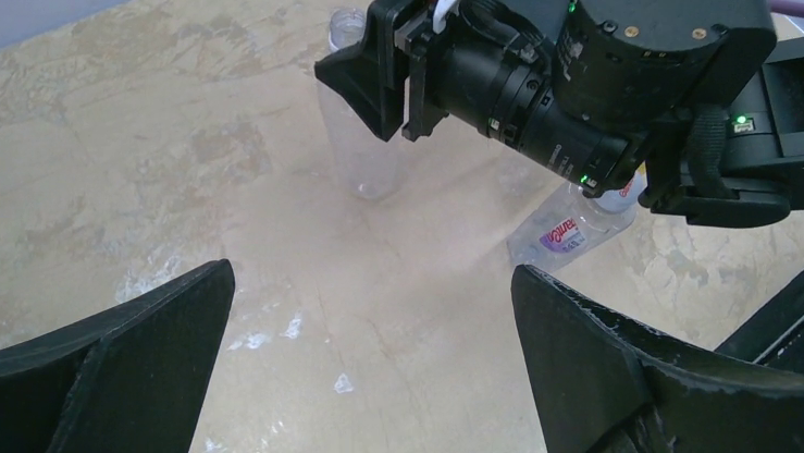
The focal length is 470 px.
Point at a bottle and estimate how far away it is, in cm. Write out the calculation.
Location: (576, 221)
Opposite edges: (559, 187), (595, 247)
Size in pixels = √((595 - 559)² + (247 - 187)²) = 70 px
Real size ≈ 5.5 cm
Depth = focal length × real size / size in pixels = 470 × 5.5 / 70 = 36.9 cm
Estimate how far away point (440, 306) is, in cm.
46.4
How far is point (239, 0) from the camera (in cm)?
58.7
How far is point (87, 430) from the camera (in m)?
0.077
